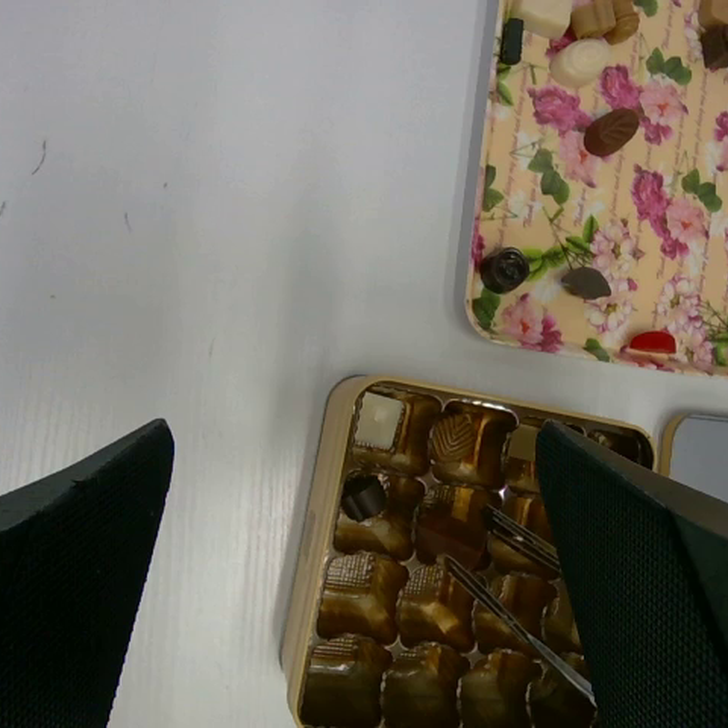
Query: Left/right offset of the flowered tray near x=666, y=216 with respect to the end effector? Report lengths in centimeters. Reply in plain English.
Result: Looks like 20.6 cm right.
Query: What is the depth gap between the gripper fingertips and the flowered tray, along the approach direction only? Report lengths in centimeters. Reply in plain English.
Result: 24.8 cm in the pointing direction.
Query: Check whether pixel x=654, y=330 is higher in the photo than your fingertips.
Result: Yes.
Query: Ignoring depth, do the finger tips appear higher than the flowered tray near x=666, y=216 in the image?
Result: No.
